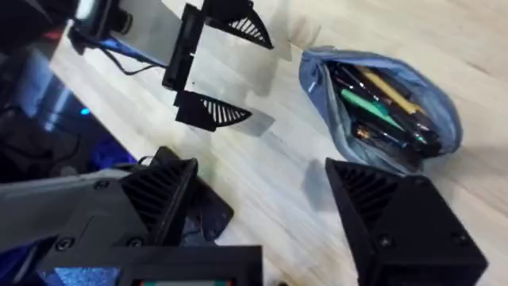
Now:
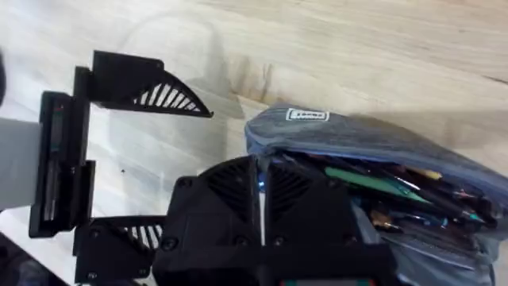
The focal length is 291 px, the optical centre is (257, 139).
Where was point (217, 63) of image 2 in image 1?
[282, 17]
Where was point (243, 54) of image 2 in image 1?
[302, 14]
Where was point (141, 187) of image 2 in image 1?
hidden
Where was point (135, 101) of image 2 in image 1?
[229, 24]
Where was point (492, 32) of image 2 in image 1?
[481, 32]
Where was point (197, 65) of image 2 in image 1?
[267, 16]
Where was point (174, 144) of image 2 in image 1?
[235, 70]
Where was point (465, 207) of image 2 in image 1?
[417, 134]
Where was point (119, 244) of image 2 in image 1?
[203, 106]
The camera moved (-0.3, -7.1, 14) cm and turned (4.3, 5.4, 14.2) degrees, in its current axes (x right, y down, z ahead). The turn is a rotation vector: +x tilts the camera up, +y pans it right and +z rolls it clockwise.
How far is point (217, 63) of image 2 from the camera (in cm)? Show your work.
Match in image 1: (282, 17)
Lens distortion: small
Without the rotation = (282, 17) rotated by (-4.3, -5.4, -14.2) degrees = (227, 43)
Disparity in y = 43 - 63 = -20 px
Pixels from centre = 43 - 139 = -96 px
Depth = (focal length · move down - pixels from centre · move ahead) / disparity = (291 · (-7.1) - (-96) · 14) / (-20) = (-2066.1 - (-1344)) / (-20) = -722.1 / (-20) = 36.1 cm
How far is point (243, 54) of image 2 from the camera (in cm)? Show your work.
Match in image 1: (302, 14)
Lens distortion: small
Without the rotation = (302, 14) rotated by (-4.3, -5.4, -14.2) degrees = (245, 36)
Disparity in y = 36 - 54 = -18 px
Pixels from centre = 36 - 139 = -103 px
Depth = (focal length · move down - pixels from centre · move ahead) / disparity = (291 · (-7.1) - (-103) · 14) / (-18) = (-2066.1 - (-1442)) / (-18) = -624.1 / (-18) = 34.7 cm
